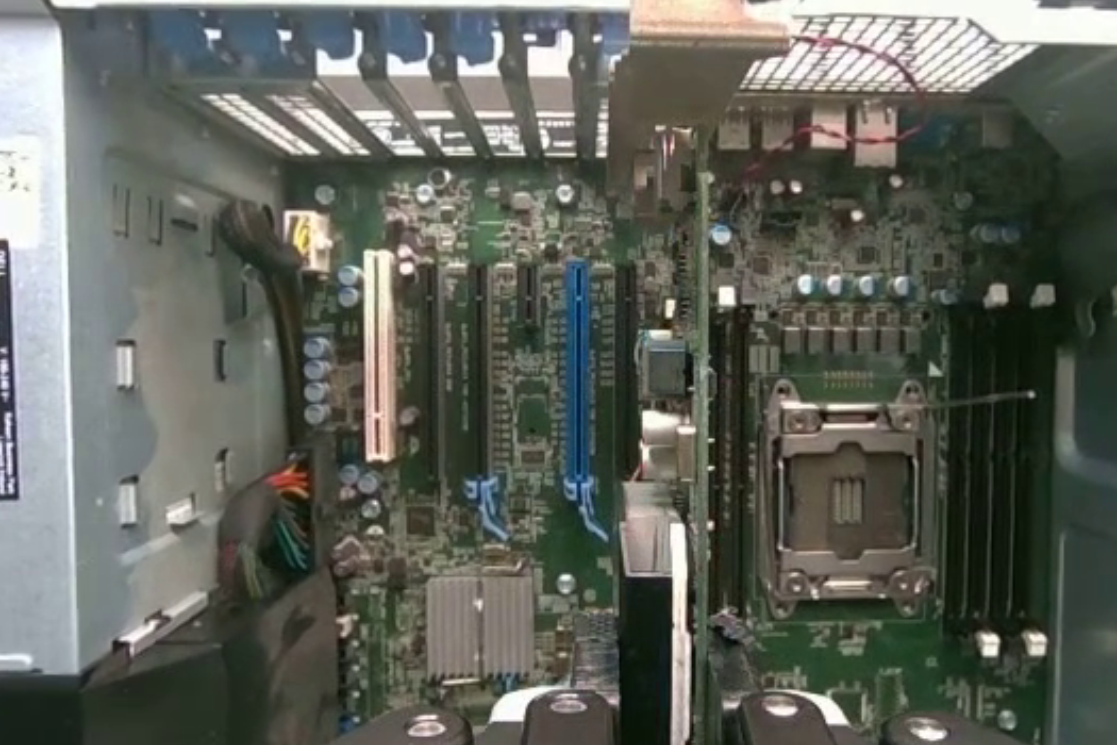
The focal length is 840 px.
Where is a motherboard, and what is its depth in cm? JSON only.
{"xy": [509, 316], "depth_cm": 35.4}
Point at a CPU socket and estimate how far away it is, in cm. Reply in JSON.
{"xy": [845, 467], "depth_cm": 35.9}
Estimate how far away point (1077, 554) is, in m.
0.348
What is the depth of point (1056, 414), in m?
0.364
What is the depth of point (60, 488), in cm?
20.7
